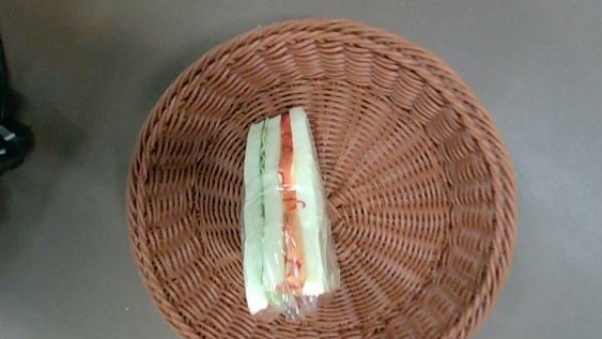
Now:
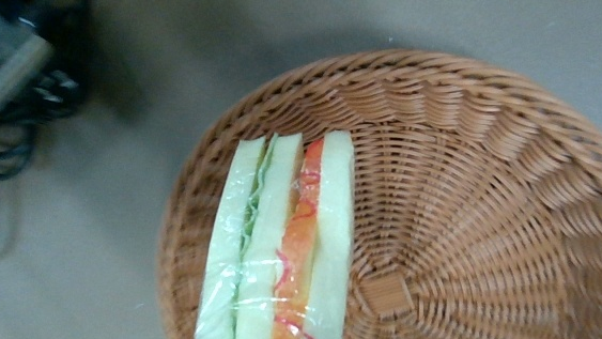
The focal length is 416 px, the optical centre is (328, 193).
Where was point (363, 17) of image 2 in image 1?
[234, 16]
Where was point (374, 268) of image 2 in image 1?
hidden
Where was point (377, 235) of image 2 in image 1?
hidden
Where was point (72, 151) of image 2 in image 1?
[28, 196]
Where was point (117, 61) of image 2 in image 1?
[47, 107]
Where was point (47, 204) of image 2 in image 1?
[18, 251]
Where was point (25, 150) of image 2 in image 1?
out of view
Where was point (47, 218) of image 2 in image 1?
[22, 263]
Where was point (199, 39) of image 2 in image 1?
[112, 69]
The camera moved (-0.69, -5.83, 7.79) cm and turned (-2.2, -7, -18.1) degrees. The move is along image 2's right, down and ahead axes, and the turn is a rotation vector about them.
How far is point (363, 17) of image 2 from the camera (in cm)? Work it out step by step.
Same point in image 1: (234, 16)
Lens distortion: small
Corrected for the turn = (234, 16) rotated by (2.2, 7, 18.1) degrees = (346, -14)
Parallax in y = -14 - 17 = -31 px
Pixels from centre = -14 - 193 = -207 px
Depth = (focal length * move down - pixels from centre * move ahead) / parallax = (416 * (-5.83) - (-207) * 7.79) / (-31) = (-2425.28 - (-1612.53)) / (-31) = -812.75 / (-31) = 26.2 cm
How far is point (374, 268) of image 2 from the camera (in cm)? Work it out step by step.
Same point in image 1: hidden, so can't triangulate
Depth by eye ~ 27.6 cm
